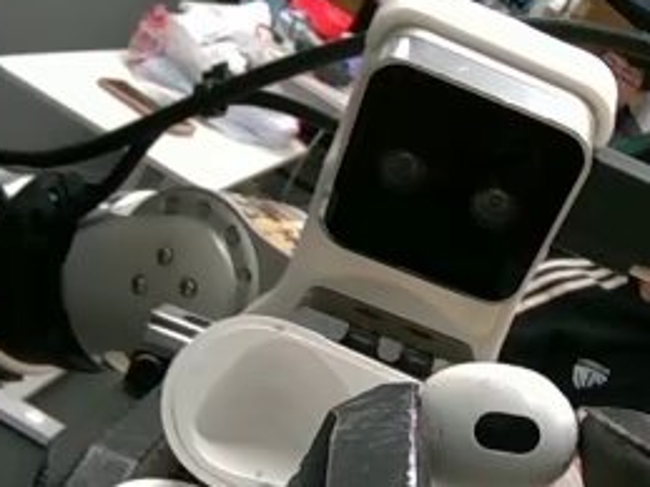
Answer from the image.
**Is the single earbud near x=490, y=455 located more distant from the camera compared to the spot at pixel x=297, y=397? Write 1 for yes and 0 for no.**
0

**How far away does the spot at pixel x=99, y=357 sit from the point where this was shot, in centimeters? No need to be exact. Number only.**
30

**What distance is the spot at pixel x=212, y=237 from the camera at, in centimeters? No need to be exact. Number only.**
27

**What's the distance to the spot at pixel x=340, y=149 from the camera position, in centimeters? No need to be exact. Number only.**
17

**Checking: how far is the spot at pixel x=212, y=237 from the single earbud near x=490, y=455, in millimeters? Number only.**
184

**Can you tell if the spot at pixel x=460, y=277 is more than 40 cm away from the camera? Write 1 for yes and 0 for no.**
0

